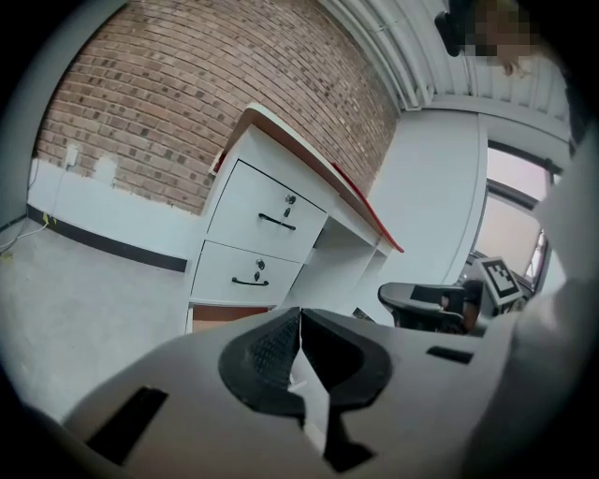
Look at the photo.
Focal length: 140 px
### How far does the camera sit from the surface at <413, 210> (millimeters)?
1097

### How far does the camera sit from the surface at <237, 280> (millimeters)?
349

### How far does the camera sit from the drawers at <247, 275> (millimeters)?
372

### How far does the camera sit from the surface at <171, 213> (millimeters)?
609

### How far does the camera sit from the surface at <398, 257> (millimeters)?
1105

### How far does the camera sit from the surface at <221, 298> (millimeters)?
353

